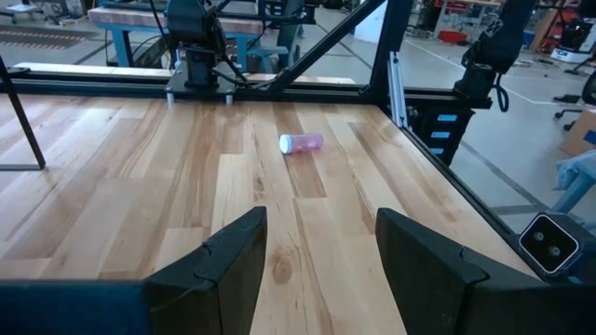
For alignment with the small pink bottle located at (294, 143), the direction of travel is left.
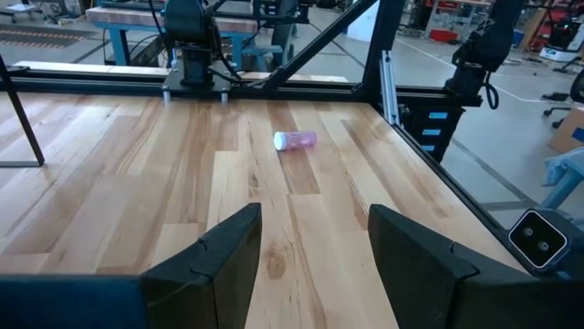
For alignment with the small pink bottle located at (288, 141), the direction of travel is left.
